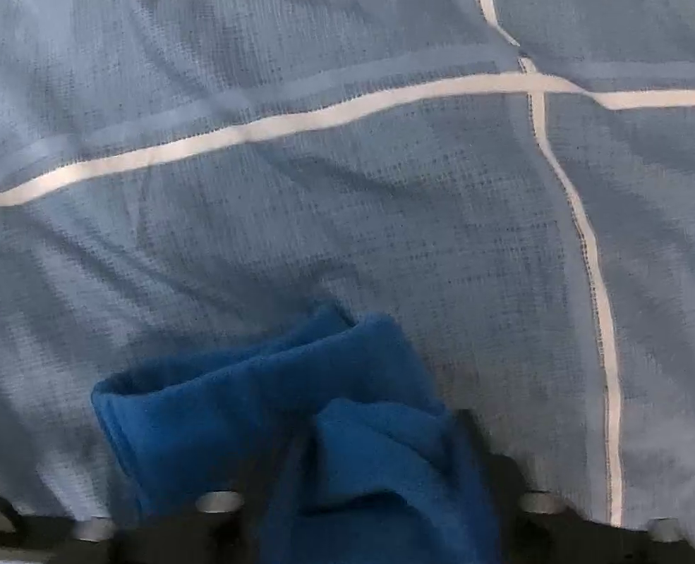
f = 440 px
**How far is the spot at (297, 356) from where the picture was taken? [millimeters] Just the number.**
119

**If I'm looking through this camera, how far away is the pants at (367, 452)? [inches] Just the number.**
3.9

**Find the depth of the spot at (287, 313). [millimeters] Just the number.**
152

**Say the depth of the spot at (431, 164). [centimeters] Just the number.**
14.8

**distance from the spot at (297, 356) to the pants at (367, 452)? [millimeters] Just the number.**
34

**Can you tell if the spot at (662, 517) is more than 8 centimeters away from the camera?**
yes

